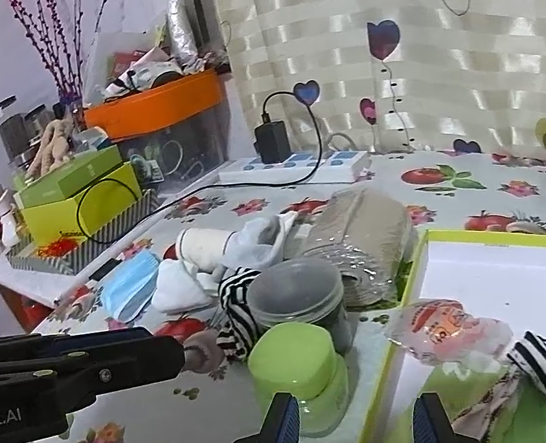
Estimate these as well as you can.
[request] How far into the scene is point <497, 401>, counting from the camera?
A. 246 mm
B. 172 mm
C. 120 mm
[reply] B
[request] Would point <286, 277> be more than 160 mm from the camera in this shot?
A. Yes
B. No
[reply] A
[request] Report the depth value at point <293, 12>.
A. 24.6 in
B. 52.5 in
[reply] A
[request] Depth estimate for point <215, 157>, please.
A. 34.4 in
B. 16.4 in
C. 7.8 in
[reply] A
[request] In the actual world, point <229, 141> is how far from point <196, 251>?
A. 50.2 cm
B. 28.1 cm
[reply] A
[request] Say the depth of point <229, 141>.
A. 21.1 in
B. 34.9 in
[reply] B
